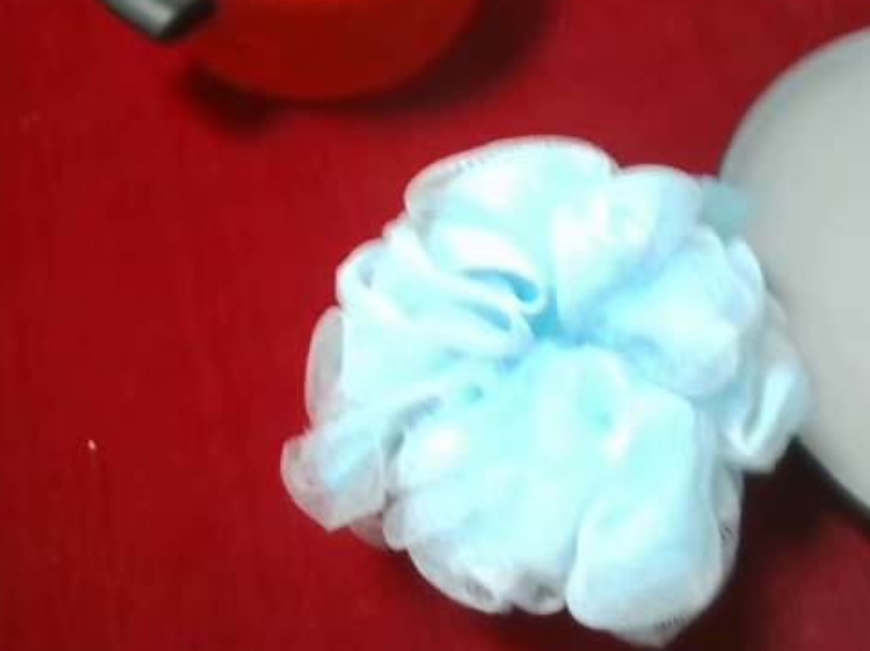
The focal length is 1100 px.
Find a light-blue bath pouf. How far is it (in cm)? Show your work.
Location: (546, 382)
Opposite edges: (325, 317), (785, 449)
Span in the image = √((785 − 325)² + (449 − 317)²) = 479 px
Real span ≈ 13.4 cm
Distance from the camera = focal length × real span / span in the image = 1100 × 13.4 / 479 = 30.8 cm
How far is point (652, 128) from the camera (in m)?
0.44
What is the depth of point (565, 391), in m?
0.29
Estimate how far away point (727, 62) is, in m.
0.46
